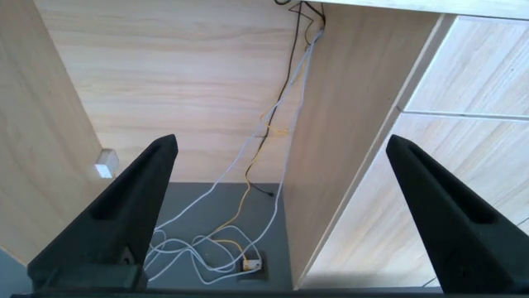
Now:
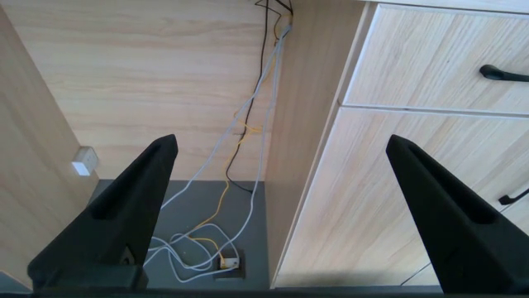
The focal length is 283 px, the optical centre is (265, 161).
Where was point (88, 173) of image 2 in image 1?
[110, 175]
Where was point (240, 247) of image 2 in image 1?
[262, 250]
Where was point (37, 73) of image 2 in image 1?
[68, 76]
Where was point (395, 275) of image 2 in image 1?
[419, 276]
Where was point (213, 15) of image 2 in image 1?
[245, 20]
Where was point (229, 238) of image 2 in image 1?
[251, 241]
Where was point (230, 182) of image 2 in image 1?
[250, 184]
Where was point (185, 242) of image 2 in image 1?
[207, 244]
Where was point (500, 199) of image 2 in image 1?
out of view
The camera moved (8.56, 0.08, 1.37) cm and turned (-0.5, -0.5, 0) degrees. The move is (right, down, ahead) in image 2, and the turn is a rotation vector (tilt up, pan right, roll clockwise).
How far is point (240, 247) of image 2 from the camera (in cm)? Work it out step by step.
Match in image 1: (262, 250)
Lens distortion: small
With the camera's turn undone = (262, 250) rotated by (0.5, 0.5, 0) degrees = (264, 247)
Disparity in x = 264 - 240 = 24 px
Pixels from centre = 264 - 265 = -1 px
Depth = (focal length * move right - pixels from centre * move ahead) / disparity = (283 * 8.56 - (-1) * 1.37) / 24 = (2422.48 - (-1.37)) / 24 = 2423.85 / 24 = 101.0 cm
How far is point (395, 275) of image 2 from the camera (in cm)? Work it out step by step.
Match in image 1: (419, 276)
Lens distortion: small
With the camera's turn undone = (419, 276) rotated by (0.5, 0.5, 0) degrees = (422, 274)
Disparity in x = 422 - 395 = 27 px
Pixels from centre = 422 - 265 = 157 px
Depth = (focal length * move right - pixels from centre * move ahead) / disparity = (283 * 8.56 - 157 * 1.37) / 27 = (2422.48 - 215.09) / 27 = 2207.39 / 27 = 81.8 cm
